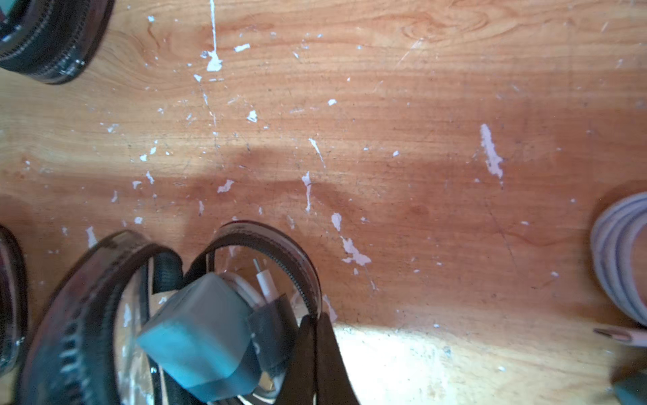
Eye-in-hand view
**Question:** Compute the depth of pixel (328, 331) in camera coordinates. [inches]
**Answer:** about 3.2 in

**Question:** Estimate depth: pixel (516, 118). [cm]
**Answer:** about 12.2 cm

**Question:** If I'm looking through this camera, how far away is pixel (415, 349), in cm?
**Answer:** about 12.4 cm

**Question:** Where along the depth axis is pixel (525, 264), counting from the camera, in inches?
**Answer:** about 4.7 in

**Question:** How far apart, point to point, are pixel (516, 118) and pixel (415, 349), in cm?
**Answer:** about 12.9 cm

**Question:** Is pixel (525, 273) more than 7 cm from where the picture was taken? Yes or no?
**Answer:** yes

